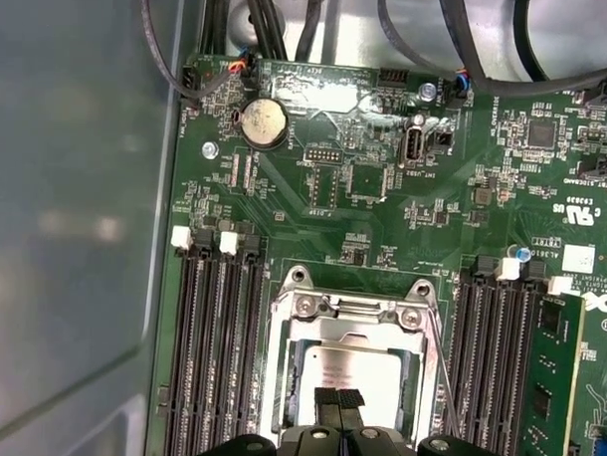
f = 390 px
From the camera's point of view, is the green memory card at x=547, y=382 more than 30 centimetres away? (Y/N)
N

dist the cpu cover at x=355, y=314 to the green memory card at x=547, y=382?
8.0 centimetres

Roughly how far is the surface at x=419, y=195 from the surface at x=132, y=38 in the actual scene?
12.9 centimetres

